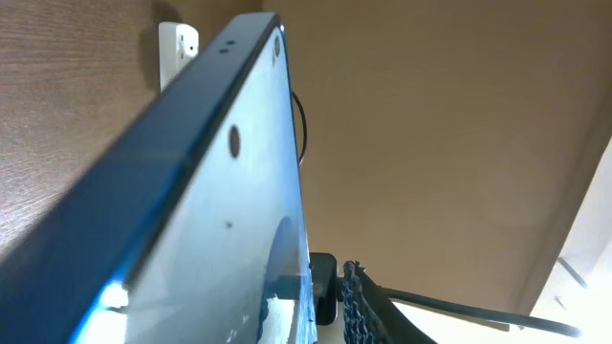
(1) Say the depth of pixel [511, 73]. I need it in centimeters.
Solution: 65.0
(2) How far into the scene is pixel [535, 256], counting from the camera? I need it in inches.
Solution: 29.4
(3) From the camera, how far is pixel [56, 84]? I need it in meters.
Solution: 0.265
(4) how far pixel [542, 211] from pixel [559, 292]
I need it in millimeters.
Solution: 2344
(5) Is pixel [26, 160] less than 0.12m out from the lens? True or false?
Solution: false
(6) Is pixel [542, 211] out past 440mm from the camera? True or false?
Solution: true
